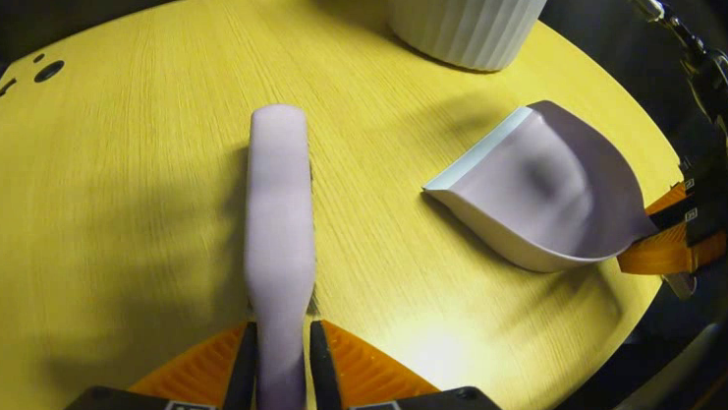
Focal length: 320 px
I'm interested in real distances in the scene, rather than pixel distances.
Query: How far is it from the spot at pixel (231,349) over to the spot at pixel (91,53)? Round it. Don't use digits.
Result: Eighteen inches.
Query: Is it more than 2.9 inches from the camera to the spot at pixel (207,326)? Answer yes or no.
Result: Yes.
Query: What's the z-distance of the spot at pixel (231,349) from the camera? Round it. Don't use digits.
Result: Four inches.
